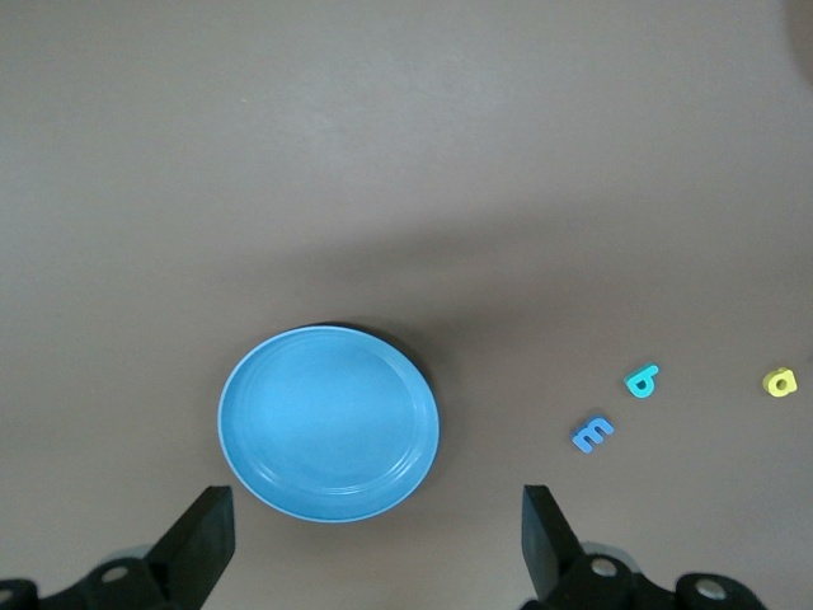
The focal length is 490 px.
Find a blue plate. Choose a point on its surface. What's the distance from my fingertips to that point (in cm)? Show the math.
Where the fingertips would meet: pixel (379, 496), depth ≈ 16.4 cm
Blue plate: pixel (328, 425), depth ≈ 46.1 cm
Ahead = object depth - fingertip depth = 46.1 - 16.4 = 29.7 cm
Right of the fingertips ≈ -6.7 cm
Down from the fingertips ≈ 4.5 cm
Straight-line distance = sqrt(ahead^2 + right^2 + down^2) = sqrt(29.7^2 + (-6.7)^2 + 4.5^2) = 30.8 cm
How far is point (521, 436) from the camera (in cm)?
47.4
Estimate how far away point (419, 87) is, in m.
0.387
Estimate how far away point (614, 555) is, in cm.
51.5
